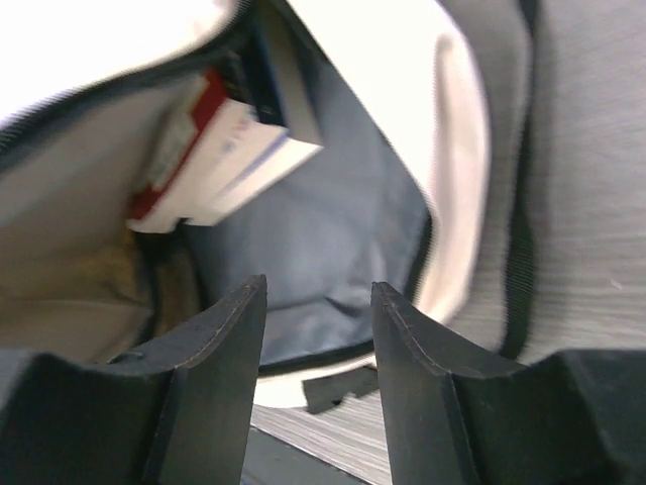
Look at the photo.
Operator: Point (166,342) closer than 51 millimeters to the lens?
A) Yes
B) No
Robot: B
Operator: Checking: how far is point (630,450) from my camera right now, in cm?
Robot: 3.0 centimeters.
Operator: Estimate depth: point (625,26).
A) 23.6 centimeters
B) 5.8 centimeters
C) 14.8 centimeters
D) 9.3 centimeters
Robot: C
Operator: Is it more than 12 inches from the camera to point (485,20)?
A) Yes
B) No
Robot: B
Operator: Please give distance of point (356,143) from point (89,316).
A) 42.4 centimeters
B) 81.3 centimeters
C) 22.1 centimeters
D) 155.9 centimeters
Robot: C
